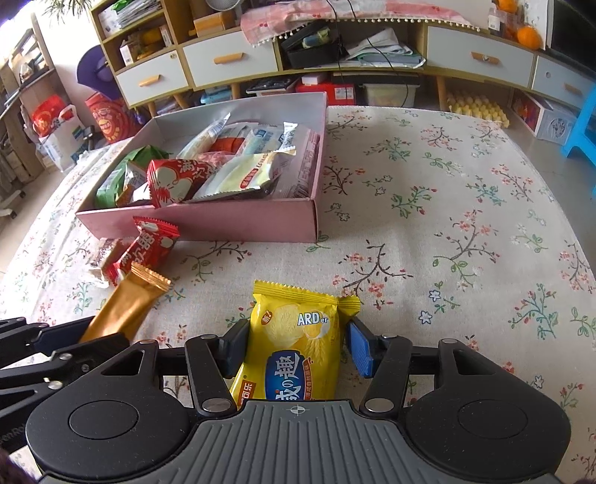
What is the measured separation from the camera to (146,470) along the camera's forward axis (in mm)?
33

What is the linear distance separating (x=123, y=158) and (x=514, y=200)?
435mm

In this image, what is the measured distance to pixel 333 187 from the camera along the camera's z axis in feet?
0.805

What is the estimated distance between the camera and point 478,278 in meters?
0.169

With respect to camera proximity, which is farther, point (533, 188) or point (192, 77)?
point (192, 77)

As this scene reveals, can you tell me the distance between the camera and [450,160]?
0.823 ft

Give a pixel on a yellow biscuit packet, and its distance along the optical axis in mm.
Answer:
[294, 343], 121 mm

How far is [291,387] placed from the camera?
110 millimetres

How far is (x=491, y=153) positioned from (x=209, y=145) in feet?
1.078

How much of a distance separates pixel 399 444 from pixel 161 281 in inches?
6.37

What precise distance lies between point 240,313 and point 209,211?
7.6 cm

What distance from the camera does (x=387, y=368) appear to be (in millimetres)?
73

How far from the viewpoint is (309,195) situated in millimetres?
222

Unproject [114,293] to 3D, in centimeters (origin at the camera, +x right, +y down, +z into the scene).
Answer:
(-12.6, 2.4, 15.9)

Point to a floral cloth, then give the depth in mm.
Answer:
(466, 223), 200 mm

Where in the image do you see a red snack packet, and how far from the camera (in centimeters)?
[145,250], 19.1 centimeters

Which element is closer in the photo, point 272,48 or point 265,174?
point 265,174

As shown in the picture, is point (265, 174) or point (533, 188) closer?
point (265, 174)

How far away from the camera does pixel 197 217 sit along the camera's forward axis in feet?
0.657

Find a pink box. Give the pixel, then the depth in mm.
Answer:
(238, 220), 198 mm

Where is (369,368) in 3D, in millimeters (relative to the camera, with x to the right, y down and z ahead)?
(25, 39, 91)
